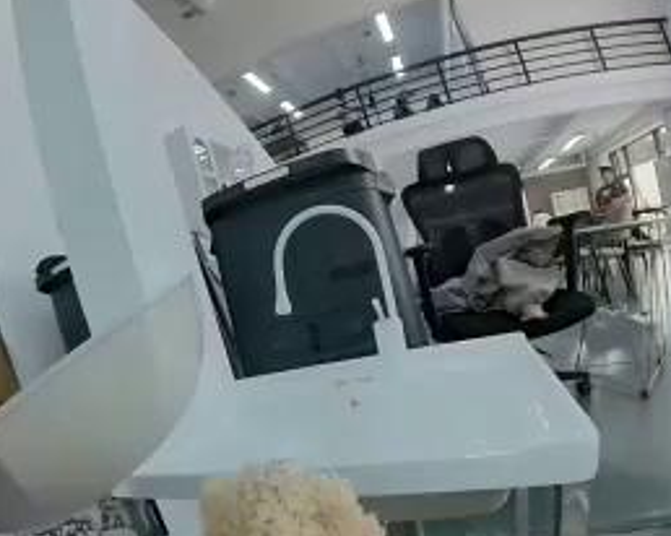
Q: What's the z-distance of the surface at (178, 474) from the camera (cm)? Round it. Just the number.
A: 46
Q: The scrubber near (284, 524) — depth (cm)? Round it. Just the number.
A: 9
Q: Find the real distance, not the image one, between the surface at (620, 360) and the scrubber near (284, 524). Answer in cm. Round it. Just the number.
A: 230
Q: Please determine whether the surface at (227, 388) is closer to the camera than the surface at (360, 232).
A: yes
